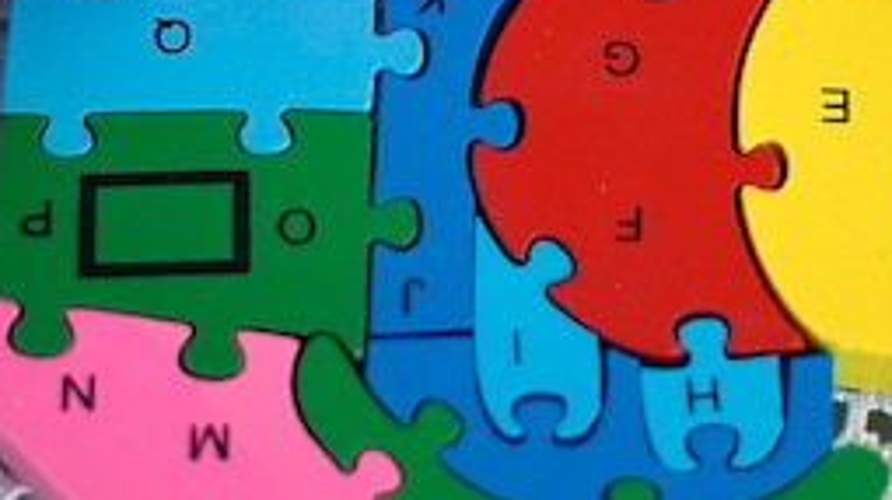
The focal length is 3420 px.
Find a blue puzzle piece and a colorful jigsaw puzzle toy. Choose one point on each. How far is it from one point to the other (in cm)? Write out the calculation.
Blue puzzle piece: at (606, 442), depth ≈ 67.0 cm
Colorful jigsaw puzzle toy: at (669, 208), depth ≈ 69.3 cm
Offset in the image plane ≈ 4.6 cm
Depth offset = 69.3 - 67.0 = 2.3 cm
Distance = √(offset in the image plane² + depth offset²) = √(4.6² + 2.3²) = 5.1 cm
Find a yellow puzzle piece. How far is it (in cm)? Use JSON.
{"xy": [862, 155], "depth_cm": 69.8}
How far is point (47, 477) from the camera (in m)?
0.667
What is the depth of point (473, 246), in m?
0.688
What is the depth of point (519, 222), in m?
0.690
